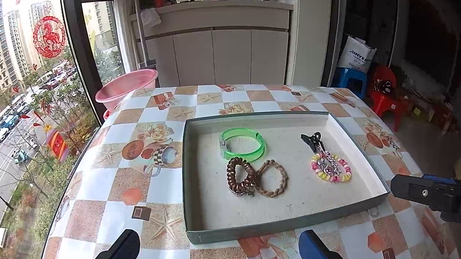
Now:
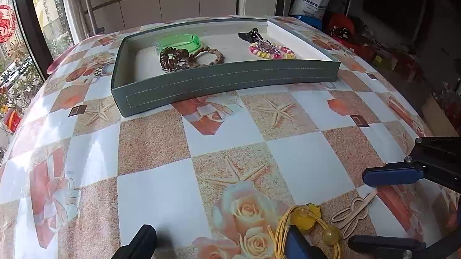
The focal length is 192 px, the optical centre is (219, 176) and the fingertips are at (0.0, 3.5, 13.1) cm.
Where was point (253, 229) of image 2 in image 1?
out of view
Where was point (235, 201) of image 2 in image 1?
out of view
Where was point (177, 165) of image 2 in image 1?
out of view
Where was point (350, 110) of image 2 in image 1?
[384, 243]
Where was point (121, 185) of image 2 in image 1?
out of view
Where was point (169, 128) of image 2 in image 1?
out of view
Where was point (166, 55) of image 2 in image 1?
[234, 171]
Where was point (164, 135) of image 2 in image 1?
out of view
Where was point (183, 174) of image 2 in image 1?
out of view
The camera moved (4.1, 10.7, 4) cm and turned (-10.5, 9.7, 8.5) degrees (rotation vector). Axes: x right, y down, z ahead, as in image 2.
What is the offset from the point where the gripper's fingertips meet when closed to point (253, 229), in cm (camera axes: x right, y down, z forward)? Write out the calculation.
Same point in image 1: out of view, so can't triangulate
Depth ~ 12.1 cm
Right of the camera ~ 2.3 cm
Down from the camera ~ 3.5 cm
From the fingertips = (right, down, depth) - fingertips = (2.3, 3.5, 12.1) - (0.0, 3.5, 13.1) = (2.3, 0.0, -1.0) cm
Is that point where the fingertips would close? maybe
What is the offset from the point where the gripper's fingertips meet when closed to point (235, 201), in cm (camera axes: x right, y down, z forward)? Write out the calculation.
Same point in image 1: out of view, so can't triangulate
Depth ~ 13.1 cm
Right of the camera = (x - centre x) * depth / focal length = (235 - 219) * 13.1 / 192 = 1.1 cm
Down from the camera = (y - centre y) * depth / focal length = (201 - 176) * 13.1 / 192 = 1.7 cm
From the fingertips = (right, down, depth) - fingertips = (1.1, 1.7, 13.1) - (0.0, 3.5, 13.1) = (1.1, -1.8, 0.0) cm
Is that point where the fingertips would close? maybe
